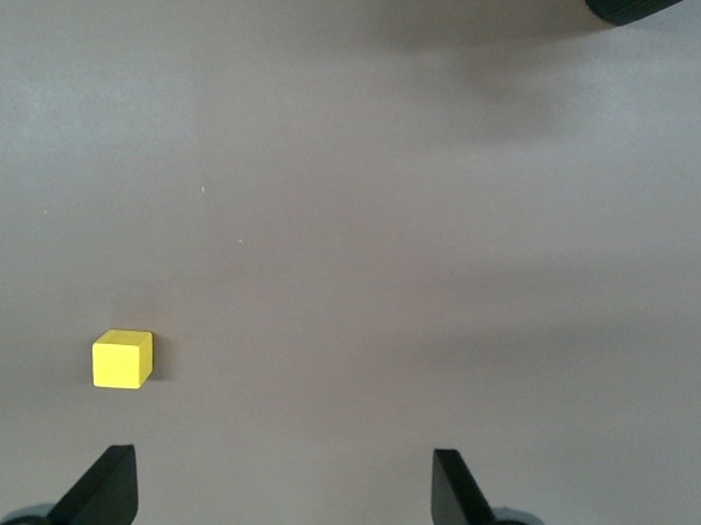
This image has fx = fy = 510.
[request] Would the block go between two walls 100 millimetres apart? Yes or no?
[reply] Yes
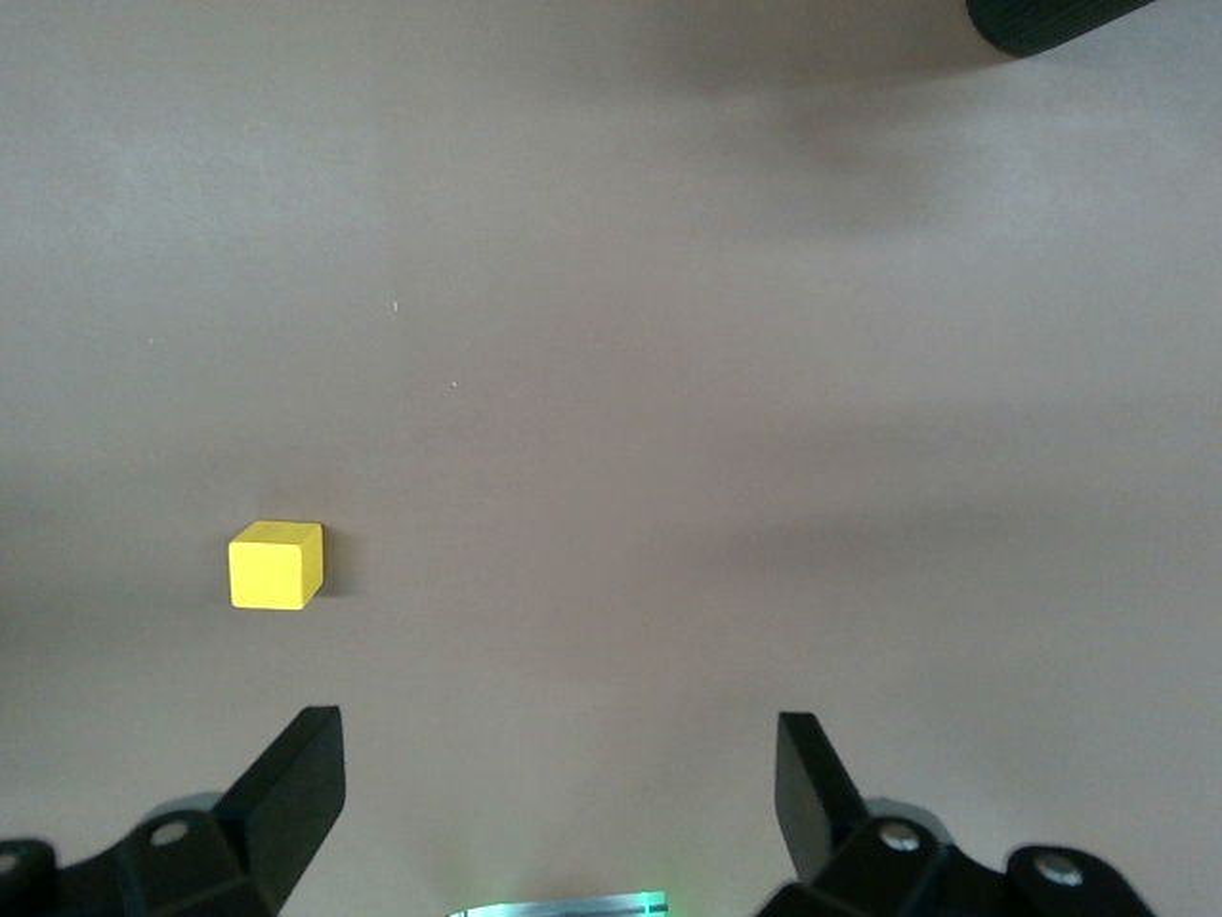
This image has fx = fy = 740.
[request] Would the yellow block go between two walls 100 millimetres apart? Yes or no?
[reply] Yes
